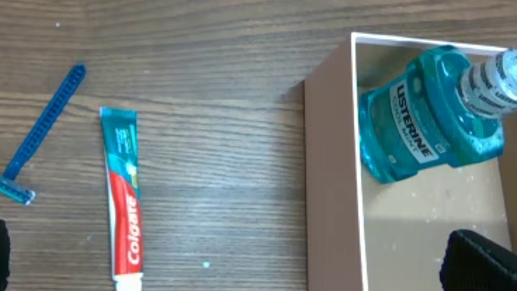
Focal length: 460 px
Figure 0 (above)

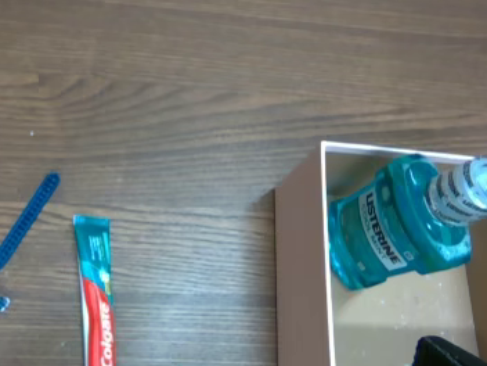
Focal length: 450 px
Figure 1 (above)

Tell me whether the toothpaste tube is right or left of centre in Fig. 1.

left

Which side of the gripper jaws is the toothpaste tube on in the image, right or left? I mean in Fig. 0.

left

